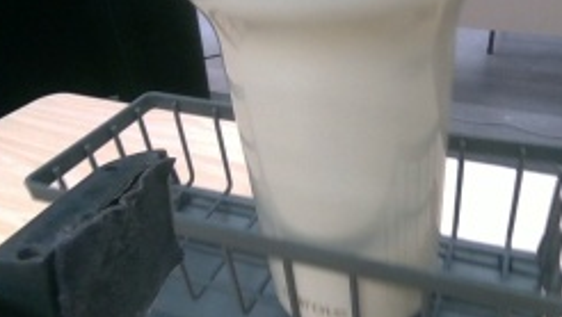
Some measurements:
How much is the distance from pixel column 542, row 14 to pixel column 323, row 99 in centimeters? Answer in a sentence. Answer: The Euclidean distance from pixel column 542, row 14 to pixel column 323, row 99 measures 140.4 cm.
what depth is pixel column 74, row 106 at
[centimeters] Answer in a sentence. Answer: From where the picture was taken, pixel column 74, row 106 is about 54.3 cm away.
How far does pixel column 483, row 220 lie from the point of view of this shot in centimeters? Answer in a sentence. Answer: Measured from the camera, pixel column 483, row 220 is 32.5 cm away.
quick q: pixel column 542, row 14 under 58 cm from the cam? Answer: no
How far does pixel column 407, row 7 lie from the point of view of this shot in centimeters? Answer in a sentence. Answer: Pixel column 407, row 7 appears at a camera distance of 12.4 cm.
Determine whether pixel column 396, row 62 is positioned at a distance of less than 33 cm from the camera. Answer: yes
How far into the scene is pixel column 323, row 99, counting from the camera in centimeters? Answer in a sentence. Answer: From the lens, pixel column 323, row 99 is about 14.4 cm away.
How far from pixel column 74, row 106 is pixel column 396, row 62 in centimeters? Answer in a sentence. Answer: distance from pixel column 396, row 62 to pixel column 74, row 106 is roughly 47.5 cm
